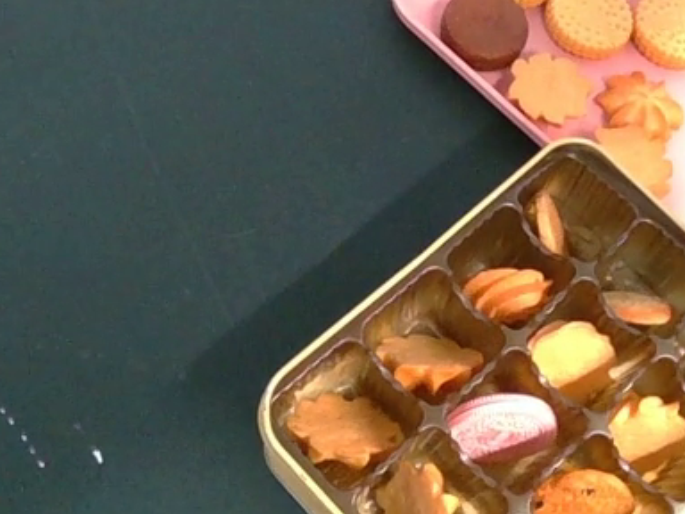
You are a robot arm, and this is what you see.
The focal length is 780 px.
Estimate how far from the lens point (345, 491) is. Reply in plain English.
From the lens, point (345, 491) is about 26.0 cm away.

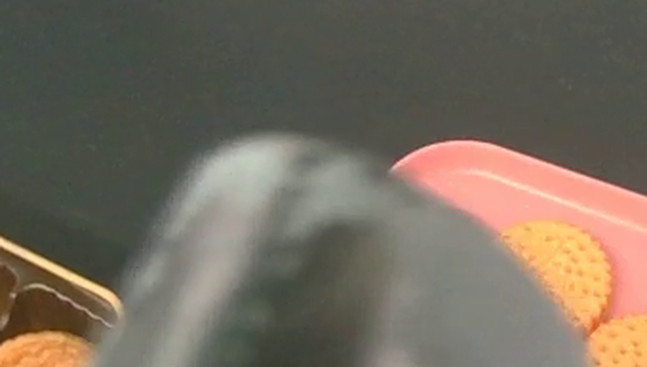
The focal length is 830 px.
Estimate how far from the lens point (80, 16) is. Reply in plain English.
From the lens, point (80, 16) is about 43.7 cm away.

